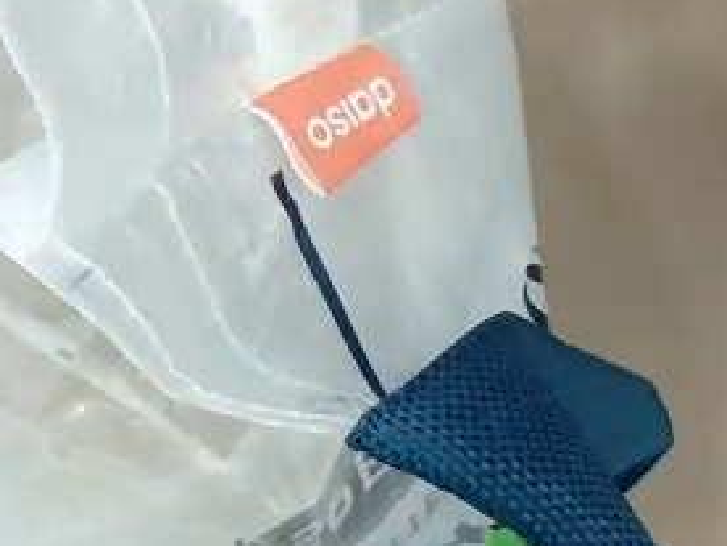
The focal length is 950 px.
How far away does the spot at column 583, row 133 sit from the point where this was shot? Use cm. It's roughly 36.8 centimetres from the lens.
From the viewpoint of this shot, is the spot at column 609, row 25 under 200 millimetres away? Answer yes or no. No.
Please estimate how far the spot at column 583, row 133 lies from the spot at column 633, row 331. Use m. It's about 0.083 metres.
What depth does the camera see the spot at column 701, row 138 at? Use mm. Roughly 360 millimetres from the viewpoint.
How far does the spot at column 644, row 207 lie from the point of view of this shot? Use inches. Somewhere near 14.5 inches.
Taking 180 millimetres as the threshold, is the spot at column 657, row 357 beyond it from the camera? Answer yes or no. Yes.
